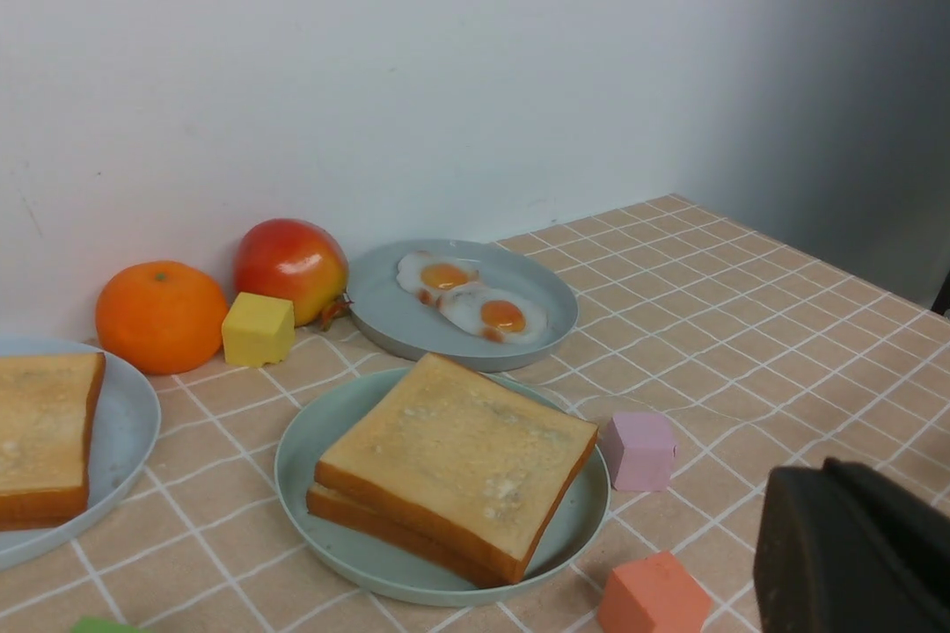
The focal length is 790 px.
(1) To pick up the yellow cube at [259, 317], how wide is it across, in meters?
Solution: I'd estimate 0.04 m.
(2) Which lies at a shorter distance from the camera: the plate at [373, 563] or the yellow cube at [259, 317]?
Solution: Going with the plate.
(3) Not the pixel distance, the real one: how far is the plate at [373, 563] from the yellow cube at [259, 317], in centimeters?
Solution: Estimated: 19 cm.
